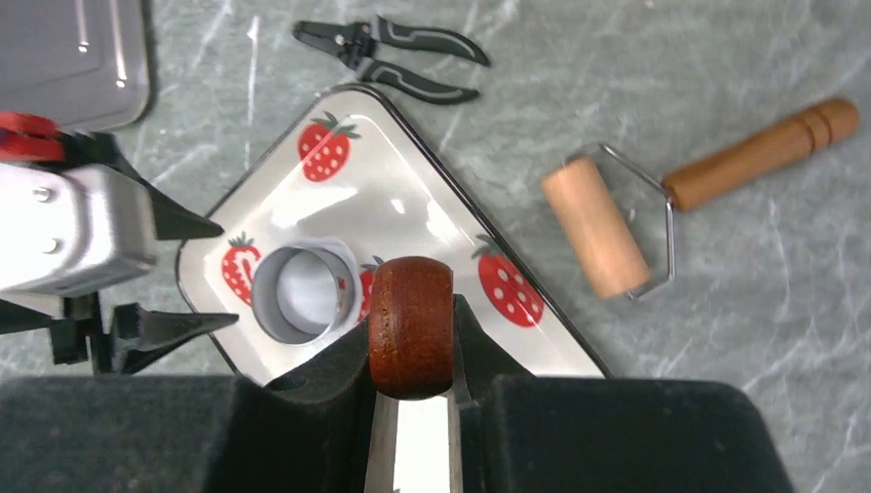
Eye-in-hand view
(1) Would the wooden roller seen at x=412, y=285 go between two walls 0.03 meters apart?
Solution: yes
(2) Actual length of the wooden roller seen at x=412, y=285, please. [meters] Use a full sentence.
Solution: The actual length of the wooden roller seen at x=412, y=285 is close to 0.028 meters.
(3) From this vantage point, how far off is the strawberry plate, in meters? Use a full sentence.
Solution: Judging by eye, the strawberry plate is 0.384 meters from the camera.
